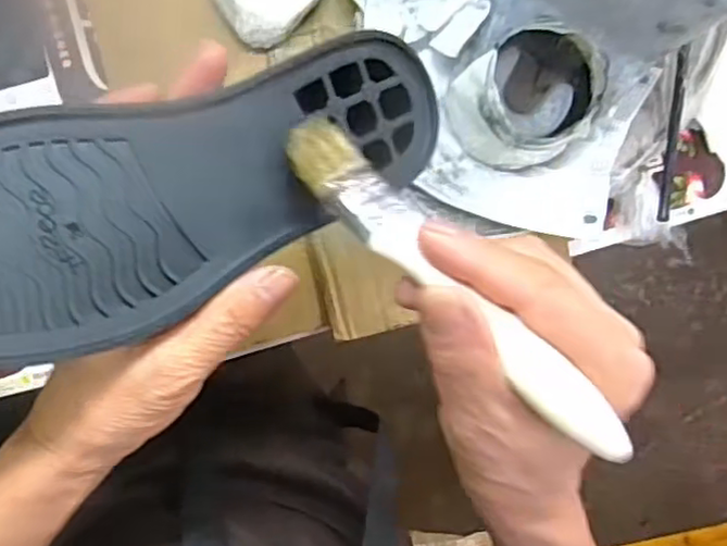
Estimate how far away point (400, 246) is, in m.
0.233
